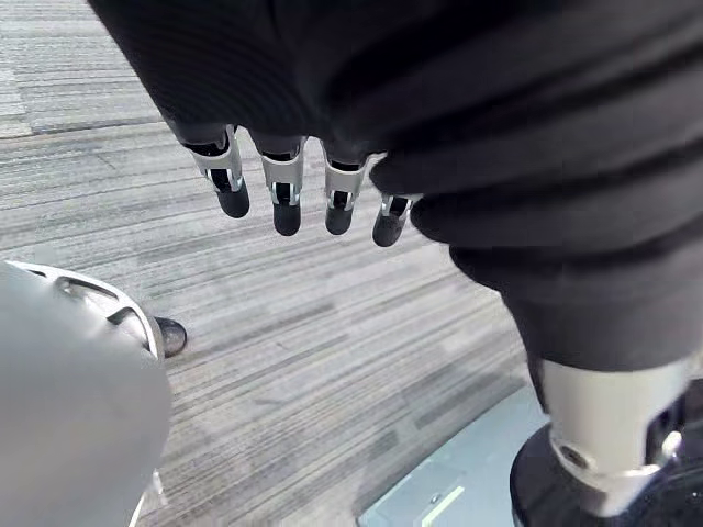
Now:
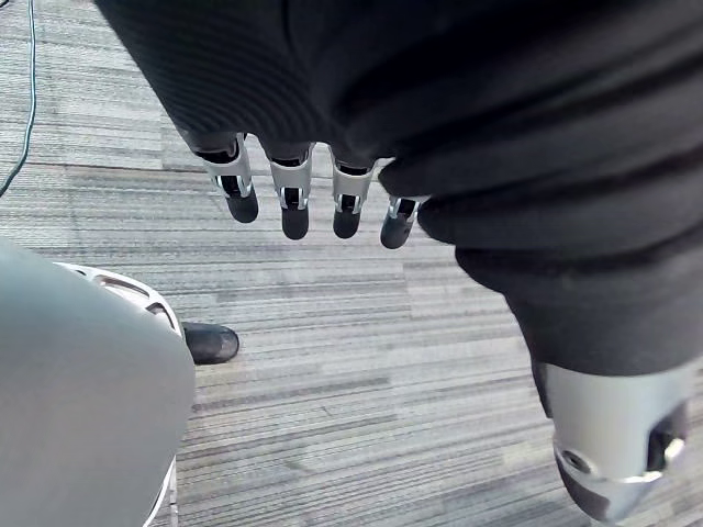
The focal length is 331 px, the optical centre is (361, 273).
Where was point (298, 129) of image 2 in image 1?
on the gripper
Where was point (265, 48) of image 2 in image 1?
on the gripper
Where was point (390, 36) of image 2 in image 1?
on the gripper
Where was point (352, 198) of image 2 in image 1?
moved
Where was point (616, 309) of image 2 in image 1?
on the gripper
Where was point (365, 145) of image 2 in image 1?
on the gripper
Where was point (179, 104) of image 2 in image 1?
on the gripper
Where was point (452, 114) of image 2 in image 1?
on the gripper
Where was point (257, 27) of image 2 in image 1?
on the gripper
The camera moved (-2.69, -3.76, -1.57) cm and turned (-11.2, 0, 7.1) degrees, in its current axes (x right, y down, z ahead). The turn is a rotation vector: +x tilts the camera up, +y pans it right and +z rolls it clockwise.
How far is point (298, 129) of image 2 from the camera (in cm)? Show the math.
Same point in image 1: it moves with the camera, so can't triangulate
Estimated depth ≈ 8.6 cm
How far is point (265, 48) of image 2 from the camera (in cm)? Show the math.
Same point in image 1: it moves with the camera, so can't triangulate
Estimated depth ≈ 6.5 cm
